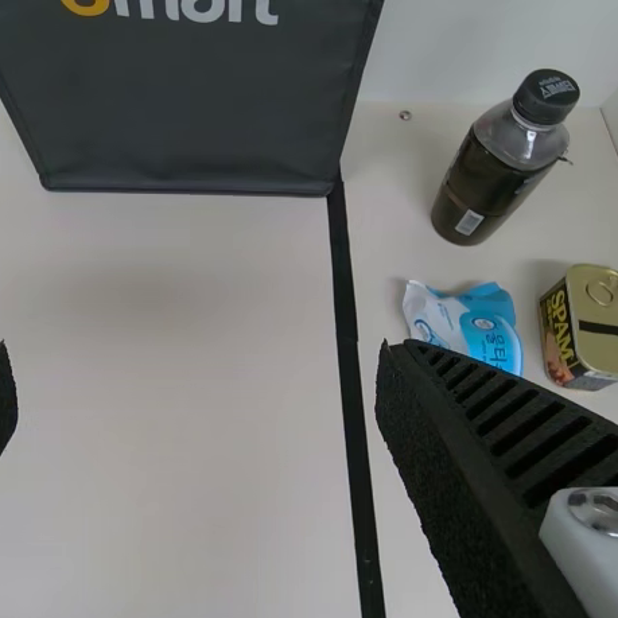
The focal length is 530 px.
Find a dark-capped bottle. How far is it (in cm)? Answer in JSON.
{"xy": [488, 175], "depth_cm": 42.6}
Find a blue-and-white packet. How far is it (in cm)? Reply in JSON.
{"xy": [477, 325], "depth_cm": 41.2}
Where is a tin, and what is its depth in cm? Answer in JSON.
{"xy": [598, 330], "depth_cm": 42.7}
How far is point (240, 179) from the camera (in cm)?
52.1
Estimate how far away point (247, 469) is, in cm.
42.2
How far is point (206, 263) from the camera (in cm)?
50.1
